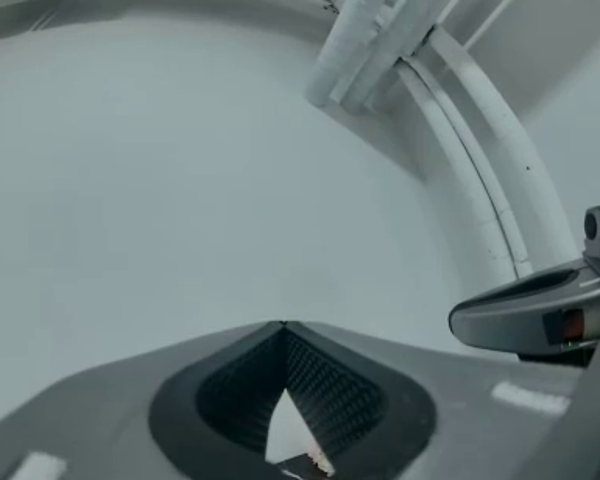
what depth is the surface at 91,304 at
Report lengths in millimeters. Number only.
439
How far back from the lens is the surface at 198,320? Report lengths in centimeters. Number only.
53.7
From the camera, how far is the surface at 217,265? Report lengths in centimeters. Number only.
59.2
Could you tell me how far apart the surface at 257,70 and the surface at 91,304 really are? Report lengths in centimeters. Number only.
107.6
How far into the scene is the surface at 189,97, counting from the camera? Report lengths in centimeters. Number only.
70.4
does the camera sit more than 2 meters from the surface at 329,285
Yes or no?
No
